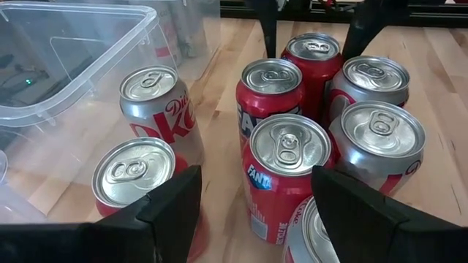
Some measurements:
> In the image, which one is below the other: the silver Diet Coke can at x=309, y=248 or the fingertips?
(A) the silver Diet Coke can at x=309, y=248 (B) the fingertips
A
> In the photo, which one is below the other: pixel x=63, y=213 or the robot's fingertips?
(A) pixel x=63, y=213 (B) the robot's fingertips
A
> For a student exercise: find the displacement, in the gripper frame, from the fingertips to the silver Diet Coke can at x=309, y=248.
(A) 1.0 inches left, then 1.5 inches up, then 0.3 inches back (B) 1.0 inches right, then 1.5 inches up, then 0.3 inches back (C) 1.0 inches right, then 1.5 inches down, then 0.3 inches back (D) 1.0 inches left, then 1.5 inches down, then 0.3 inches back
C
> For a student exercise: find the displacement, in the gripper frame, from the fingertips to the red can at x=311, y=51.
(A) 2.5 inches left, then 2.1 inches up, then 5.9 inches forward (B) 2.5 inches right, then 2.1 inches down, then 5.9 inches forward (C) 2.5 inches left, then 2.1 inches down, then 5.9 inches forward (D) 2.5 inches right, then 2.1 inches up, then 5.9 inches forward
D
